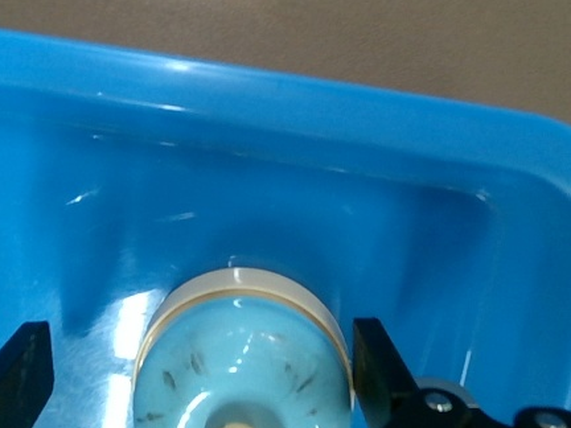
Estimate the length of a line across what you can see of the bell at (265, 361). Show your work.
Physical span ≈ 5.5 cm
Endpoints: (135, 361), (349, 361)
Span in pixels = 349 − 135 = 214 px
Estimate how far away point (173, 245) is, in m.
0.157
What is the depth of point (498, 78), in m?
0.148
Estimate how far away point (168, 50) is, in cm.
15.3
